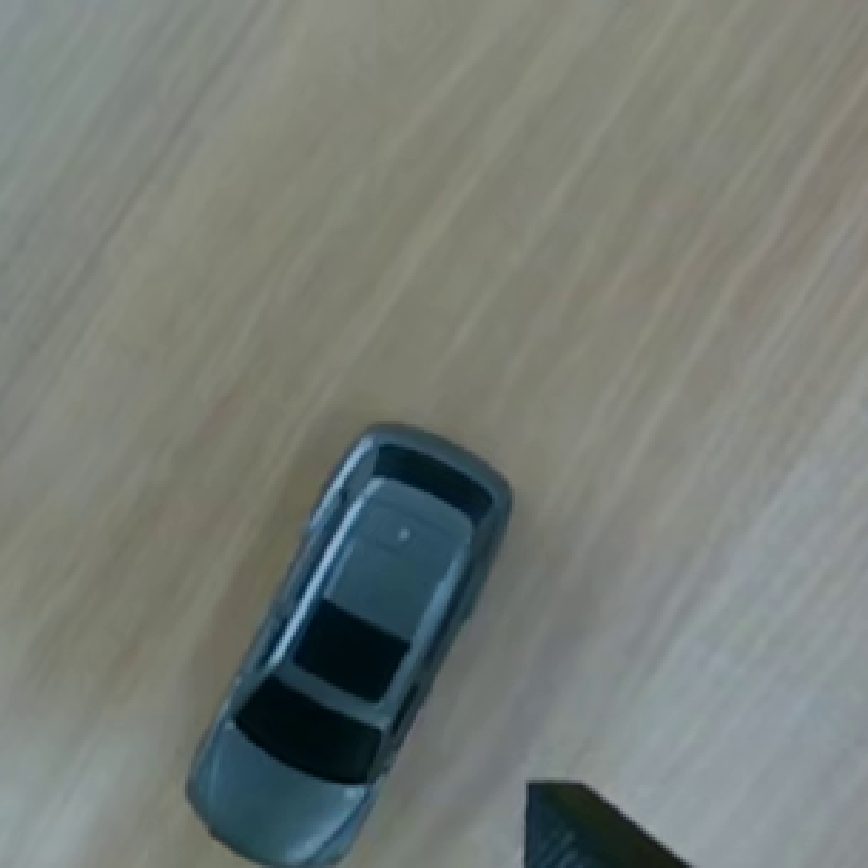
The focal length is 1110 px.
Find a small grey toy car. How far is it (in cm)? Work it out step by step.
Position in the image: (351, 647)
Edges: (249, 858), (449, 442)
Apparent span = sqrt((449 - 249)^2 + (858 - 442)^2) = 462 px
Actual span: about 6.8 cm
Distance = focal length * actual span / apparent span = 1110 * 6.8 / 462 = 16.3 cm
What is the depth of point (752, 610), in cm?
17.5
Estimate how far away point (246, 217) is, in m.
0.166
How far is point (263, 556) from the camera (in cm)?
17.1
